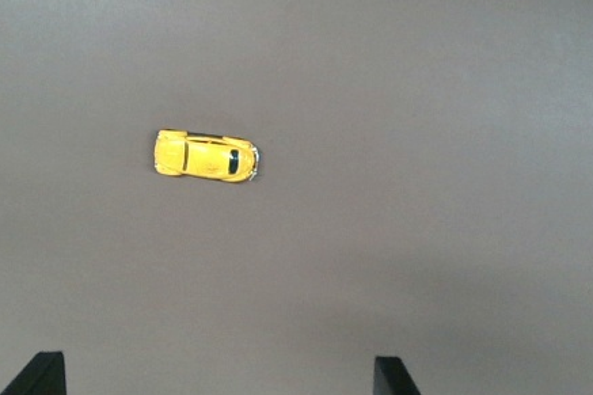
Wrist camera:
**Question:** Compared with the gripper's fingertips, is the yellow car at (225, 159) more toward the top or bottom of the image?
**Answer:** Top

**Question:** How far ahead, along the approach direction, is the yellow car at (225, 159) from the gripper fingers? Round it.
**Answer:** Approx. 38 centimetres

